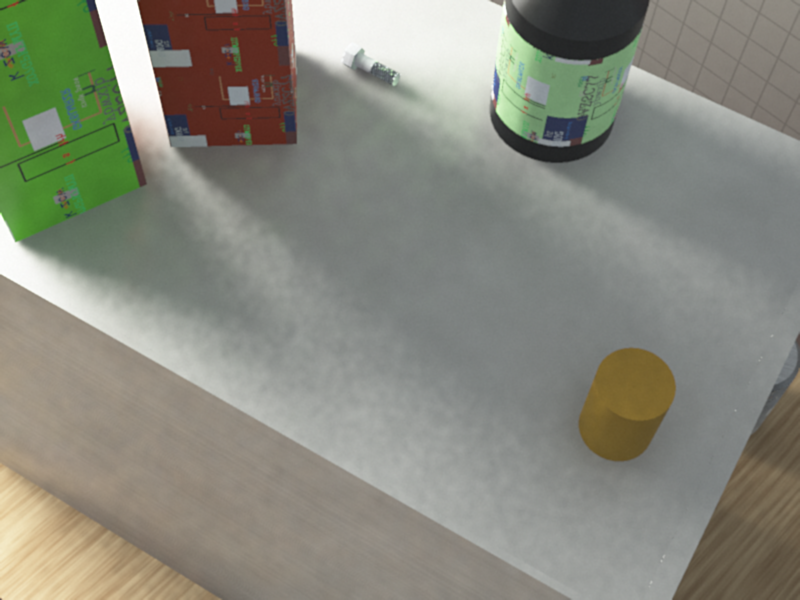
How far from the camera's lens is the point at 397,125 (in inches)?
25.38

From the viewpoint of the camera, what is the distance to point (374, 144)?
638mm

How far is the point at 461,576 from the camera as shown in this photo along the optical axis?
58.0cm

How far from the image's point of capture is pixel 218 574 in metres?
0.90

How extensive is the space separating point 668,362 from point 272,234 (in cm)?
20.8

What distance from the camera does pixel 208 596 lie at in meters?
0.98

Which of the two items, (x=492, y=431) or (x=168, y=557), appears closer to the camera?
(x=492, y=431)

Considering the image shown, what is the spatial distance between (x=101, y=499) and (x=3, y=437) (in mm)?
94

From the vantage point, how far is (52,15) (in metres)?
0.50

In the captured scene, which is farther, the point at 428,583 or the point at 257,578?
the point at 257,578

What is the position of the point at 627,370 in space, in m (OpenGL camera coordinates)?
(0.100, -0.031, -0.523)

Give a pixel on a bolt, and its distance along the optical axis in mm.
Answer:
(368, 64), 653 mm

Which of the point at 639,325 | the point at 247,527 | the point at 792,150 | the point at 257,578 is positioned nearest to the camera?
the point at 639,325

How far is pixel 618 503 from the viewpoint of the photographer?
0.54 meters

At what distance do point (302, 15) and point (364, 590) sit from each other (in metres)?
0.34

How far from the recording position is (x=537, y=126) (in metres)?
0.61

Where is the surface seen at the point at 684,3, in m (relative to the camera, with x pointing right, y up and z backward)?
(0.289, 0.302, -1.209)

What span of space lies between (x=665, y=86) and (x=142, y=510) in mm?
478
